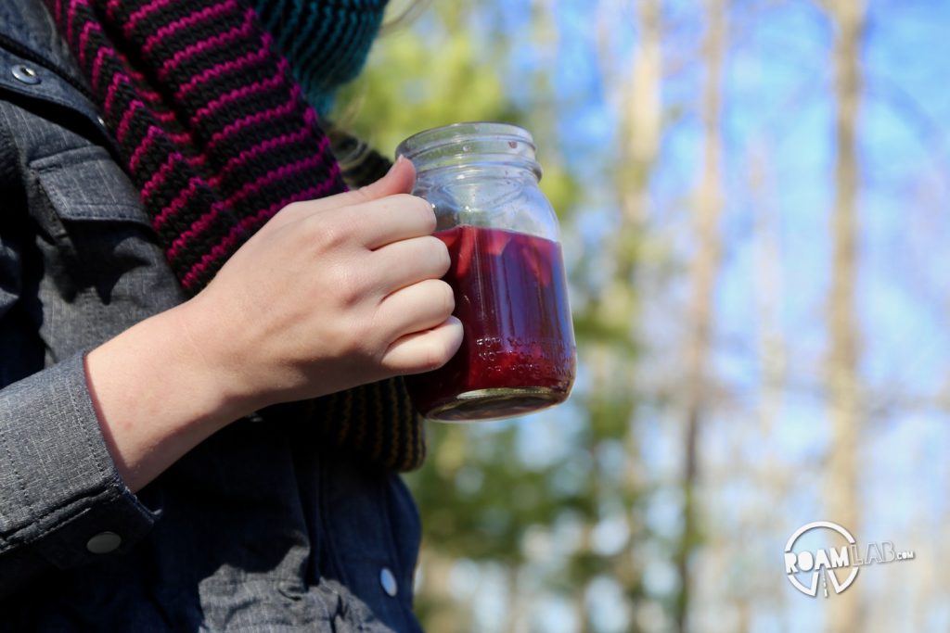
Which is bigger in real life, the glass mason jar or the jar rim? Tell me briefly. -> The glass mason jar is bigger.
Give me the range from the camera to the jar rim. Tell me briefly. -> 69.9 centimetres, roughly.
